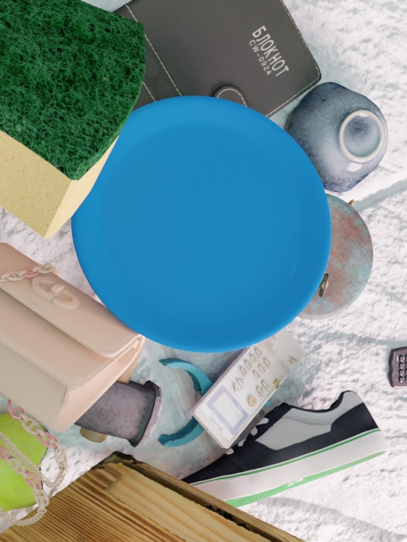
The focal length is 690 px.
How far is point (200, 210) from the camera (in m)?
0.581
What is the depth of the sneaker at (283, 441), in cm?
69.5
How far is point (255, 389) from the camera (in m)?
0.679
